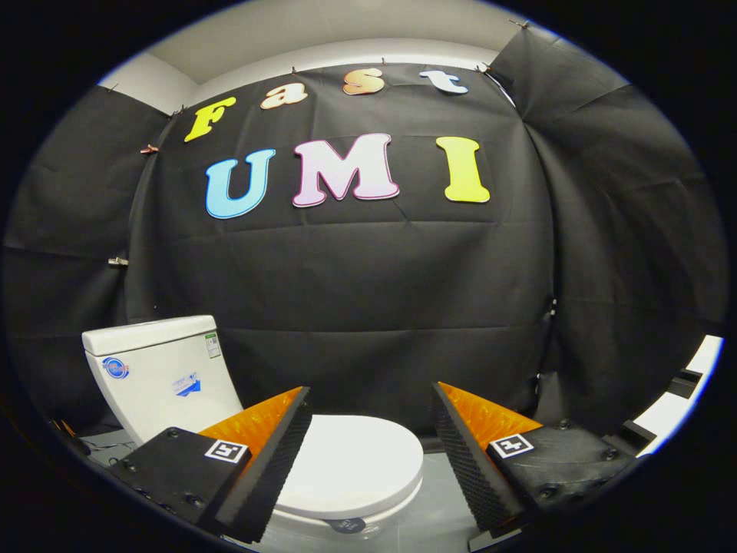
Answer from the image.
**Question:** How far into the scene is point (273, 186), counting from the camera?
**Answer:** Around 78 centimeters.

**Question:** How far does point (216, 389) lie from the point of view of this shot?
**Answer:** Around 47 centimeters.

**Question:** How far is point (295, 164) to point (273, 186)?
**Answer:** Around 12 centimeters.

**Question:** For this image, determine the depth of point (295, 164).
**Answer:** Around 78 centimeters.

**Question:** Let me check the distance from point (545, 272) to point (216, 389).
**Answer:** Around 110 centimeters.

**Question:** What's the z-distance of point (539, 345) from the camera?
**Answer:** Around 74 centimeters.

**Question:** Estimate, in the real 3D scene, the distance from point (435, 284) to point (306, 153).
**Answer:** Around 69 centimeters.

